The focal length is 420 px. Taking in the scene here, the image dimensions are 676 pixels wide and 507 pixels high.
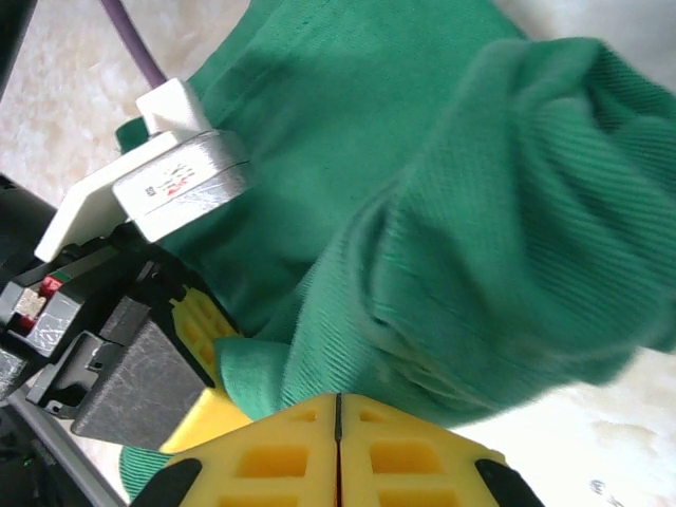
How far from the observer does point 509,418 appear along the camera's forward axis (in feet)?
0.58

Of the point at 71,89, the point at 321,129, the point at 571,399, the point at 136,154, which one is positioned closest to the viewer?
the point at 136,154

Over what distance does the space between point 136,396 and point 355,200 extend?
0.12 metres

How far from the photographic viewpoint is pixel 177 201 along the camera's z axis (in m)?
0.14

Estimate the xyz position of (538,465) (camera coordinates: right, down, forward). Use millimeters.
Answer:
(84, 87, 172)

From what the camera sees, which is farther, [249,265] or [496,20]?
[249,265]

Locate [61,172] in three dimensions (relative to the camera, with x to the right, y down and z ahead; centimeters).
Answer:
(-26.7, -8.3, 39.8)

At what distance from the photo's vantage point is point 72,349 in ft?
0.50

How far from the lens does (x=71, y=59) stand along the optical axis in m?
0.39

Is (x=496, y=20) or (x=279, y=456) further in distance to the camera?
(x=496, y=20)

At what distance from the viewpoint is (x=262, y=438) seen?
0.07 m

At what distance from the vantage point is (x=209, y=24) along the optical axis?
28.3 cm

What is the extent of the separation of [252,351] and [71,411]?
78mm

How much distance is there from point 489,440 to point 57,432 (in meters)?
0.42

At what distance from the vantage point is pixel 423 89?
0.603ft

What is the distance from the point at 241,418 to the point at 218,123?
0.502ft

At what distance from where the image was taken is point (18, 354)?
12.7 cm
